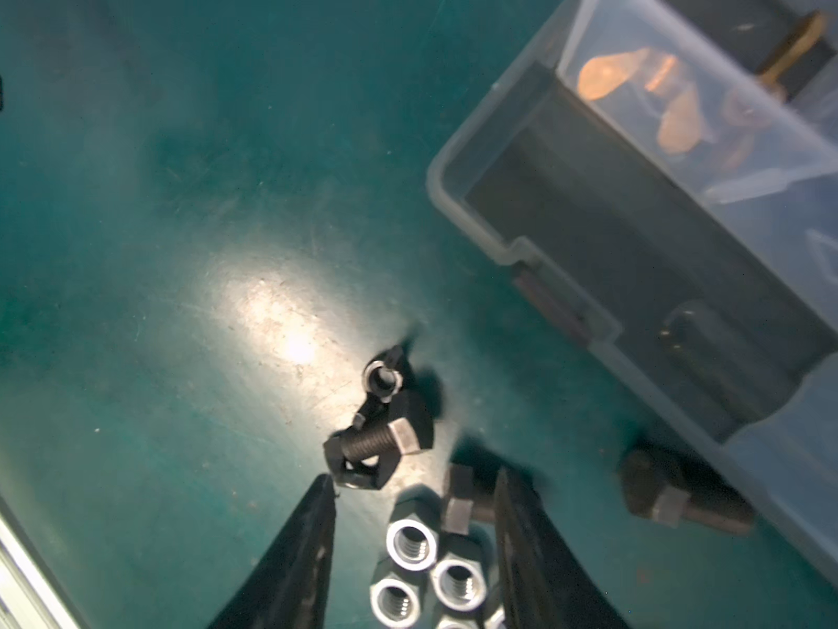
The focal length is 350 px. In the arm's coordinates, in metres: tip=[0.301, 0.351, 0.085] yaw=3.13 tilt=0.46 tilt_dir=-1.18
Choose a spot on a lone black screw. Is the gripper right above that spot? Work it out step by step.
Lone black screw: at (662, 501)
Going straight down, the gripper lands at: (439, 415)
Offset right in the picture ~ 0.083 m
Offset up in the picture ~ -0.016 m
Picture right, in the arm's axes = (cos(yaw), sin(yaw)) = (cos(3.13), sin(3.13)) = (-1.000, 0.012)
Picture up, in the arm's axes = (-sin(yaw), cos(yaw)) = (-0.012, -1.000)
Move = offset right * picture right + offset up * picture up = 0.083 * (-1.000, 0.012) + (-0.016) * (-0.012, -1.000) = (-0.083, 0.017) m
New position = tip + move = (0.301, 0.351) + (-0.083, 0.017) = (0.218, 0.368) m
Length of the move = sqrt((-0.083)**2 + 0.017**2) = 0.085 m
Lined up (within 0.02 m)? 0.085 >= 0.02, so no
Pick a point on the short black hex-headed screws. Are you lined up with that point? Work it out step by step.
Short black hex-headed screws: at (377, 441)
Going straight down, the gripper lands at: (439, 415)
Offset right in the picture ~ -0.026 m
Offset up in the picture ~ -0.008 m
Picture right, in the arm's axes = (cos(yaw), sin(yaw)) = (cos(3.13), sin(3.13)) = (-1.000, 0.012)
Picture up, in the arm's axes = (-sin(yaw), cos(yaw)) = (-0.012, -1.000)
Move = offset right * picture right + offset up * picture up = -0.026 * (-1.000, 0.012) + (-0.008) * (-0.012, -1.000) = (0.026, 0.008) m
New position = tip + move = (0.301, 0.351) + (0.026, 0.008) = (0.327, 0.359) m
Length of the move = sqrt(0.026**2 + 0.008**2) = 0.027 m
Lined up (within 0.02 m)? 0.027 >= 0.02, so no
